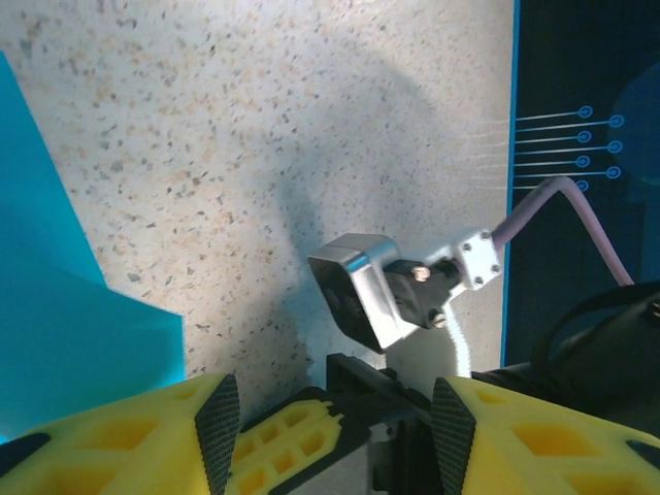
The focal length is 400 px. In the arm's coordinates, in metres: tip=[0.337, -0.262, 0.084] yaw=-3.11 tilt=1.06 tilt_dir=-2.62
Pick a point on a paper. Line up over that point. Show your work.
Paper: at (62, 340)
Spot straight below the gripper: (146, 341)
Error right in the image: about -0.026 m
Error up in the image: about 0.006 m
Image right, in the arm's axes = (cos(yaw), sin(yaw)) = (cos(-3.11), sin(-3.11)) = (-1.000, -0.032)
Image up, in the arm's axes = (-sin(yaw), cos(yaw)) = (0.032, -1.000)
Move = error right * image right + error up * image up = -0.026 * (-1.000, -0.032) + 0.006 * (0.032, -1.000) = (0.026, -0.005) m
Target = tip + move = (0.337, -0.262) + (0.026, -0.005) = (0.363, -0.267) m
Length of the move = sqrt(0.026^2 + (-0.005)^2) = 0.026 m
Lined up already (within 0.02 m)? 0.026 >= 0.02, so no
